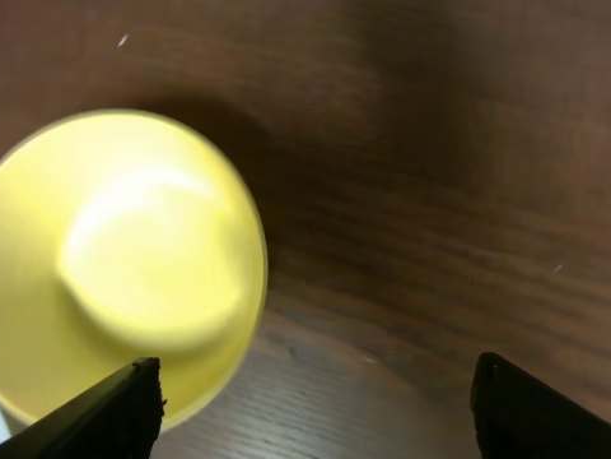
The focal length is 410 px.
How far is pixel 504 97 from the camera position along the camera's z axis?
0.194 meters

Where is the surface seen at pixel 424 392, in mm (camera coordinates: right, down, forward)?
(53, 72, 182)

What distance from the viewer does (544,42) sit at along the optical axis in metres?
0.195

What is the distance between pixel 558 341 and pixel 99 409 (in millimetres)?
185

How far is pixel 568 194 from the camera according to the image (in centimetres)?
18.7

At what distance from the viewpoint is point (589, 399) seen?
17.7 centimetres

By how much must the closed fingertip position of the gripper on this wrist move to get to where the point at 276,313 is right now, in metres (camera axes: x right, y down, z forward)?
(-0.013, 0.004, 0.095)

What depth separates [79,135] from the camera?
0.166 m

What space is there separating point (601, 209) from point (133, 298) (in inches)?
8.63

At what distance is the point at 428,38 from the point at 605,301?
0.478 ft

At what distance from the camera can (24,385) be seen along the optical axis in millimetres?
153

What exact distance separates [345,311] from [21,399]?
0.425ft

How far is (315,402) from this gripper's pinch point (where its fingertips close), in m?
0.100

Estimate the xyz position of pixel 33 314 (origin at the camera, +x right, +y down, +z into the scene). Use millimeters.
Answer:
(-115, 36, 174)

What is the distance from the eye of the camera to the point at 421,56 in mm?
199

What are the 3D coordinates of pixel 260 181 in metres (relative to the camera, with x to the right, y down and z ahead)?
(-0.022, -0.023, 0.197)

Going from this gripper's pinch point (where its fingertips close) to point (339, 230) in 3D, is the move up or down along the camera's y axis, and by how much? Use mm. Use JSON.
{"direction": "up", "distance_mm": 34}

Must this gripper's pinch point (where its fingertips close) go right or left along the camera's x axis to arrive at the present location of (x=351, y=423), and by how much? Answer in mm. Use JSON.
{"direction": "right", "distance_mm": 21}

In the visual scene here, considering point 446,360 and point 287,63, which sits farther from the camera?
point 287,63

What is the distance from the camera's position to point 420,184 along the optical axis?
19.2 centimetres

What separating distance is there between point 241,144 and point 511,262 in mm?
137

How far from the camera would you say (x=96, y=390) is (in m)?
0.075

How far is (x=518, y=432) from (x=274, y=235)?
0.135m
